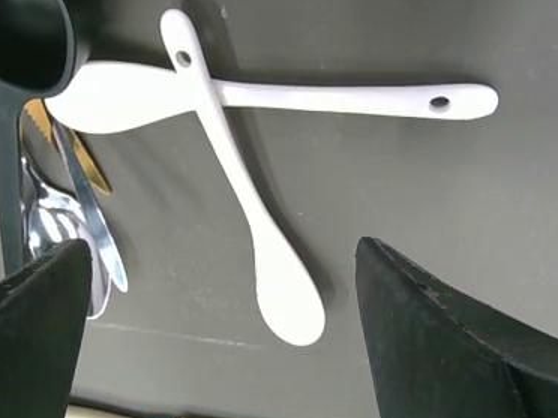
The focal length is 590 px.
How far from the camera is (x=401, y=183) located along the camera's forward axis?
17.9 cm

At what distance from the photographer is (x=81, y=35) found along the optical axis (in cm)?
14.4

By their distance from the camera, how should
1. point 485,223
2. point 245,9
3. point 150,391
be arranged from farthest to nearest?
point 150,391, point 485,223, point 245,9

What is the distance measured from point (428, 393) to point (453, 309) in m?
0.014

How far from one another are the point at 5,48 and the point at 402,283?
0.412 feet

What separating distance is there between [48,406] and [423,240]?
12.3cm

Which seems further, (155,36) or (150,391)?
(150,391)

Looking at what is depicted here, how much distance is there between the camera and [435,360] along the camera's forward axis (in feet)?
0.315

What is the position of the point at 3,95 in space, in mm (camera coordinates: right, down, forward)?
(-79, -33, 162)

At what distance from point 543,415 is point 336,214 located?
13.0cm

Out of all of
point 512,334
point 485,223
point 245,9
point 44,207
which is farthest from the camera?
point 44,207

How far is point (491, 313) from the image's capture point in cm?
10.1

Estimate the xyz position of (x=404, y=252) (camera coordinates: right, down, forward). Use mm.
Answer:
(40, 14, 196)

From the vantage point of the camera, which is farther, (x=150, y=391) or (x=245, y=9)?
(x=150, y=391)

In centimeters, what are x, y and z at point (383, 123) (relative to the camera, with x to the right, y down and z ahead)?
(2.9, -2.4, 16.7)

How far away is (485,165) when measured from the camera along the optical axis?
0.168m

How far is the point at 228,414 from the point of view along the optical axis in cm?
29.1

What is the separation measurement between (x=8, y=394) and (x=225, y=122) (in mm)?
101

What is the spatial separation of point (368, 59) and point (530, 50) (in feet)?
0.128

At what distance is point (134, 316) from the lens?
26.0 cm

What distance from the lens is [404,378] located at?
0.113 metres

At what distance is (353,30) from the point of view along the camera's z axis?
5.96 inches

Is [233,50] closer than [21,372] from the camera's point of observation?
No
